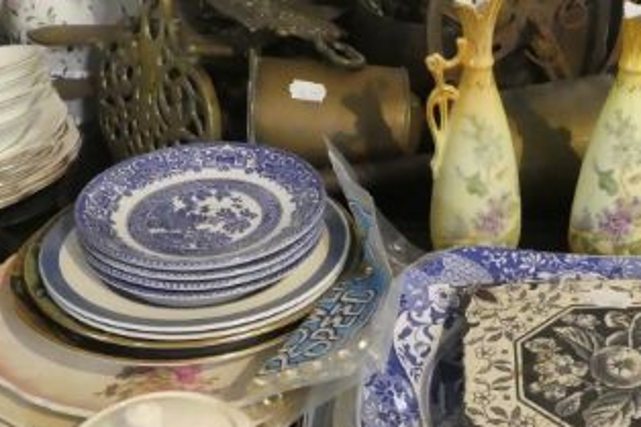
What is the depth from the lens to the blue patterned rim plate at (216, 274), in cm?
74.6
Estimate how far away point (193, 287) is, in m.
0.75
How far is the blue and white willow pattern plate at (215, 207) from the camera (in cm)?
82.5
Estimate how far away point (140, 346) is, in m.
0.73
